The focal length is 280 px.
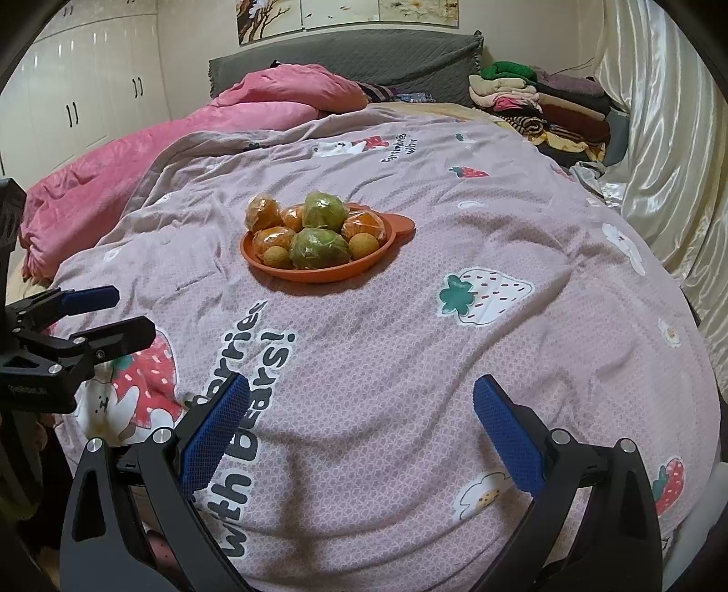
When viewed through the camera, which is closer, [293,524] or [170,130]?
[293,524]

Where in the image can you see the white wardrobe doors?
[82,100]

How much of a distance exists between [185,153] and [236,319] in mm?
449

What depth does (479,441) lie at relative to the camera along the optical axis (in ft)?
0.406

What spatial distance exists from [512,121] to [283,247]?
1.577 metres

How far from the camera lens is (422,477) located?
118 millimetres

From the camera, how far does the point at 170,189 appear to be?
1.330ft

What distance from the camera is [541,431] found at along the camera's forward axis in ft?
0.215

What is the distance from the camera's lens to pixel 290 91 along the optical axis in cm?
75.3

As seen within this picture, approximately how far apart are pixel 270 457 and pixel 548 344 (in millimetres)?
189

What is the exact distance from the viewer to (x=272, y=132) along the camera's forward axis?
588mm

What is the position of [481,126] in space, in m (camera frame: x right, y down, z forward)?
(0.391, -0.561, 0.710)

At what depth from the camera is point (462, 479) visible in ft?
0.372

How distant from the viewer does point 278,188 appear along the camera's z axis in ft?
1.166

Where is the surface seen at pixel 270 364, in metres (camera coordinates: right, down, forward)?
(-0.059, 0.042, 0.174)

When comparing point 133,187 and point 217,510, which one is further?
point 133,187

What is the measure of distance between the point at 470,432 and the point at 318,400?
87 millimetres

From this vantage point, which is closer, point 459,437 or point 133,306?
point 459,437
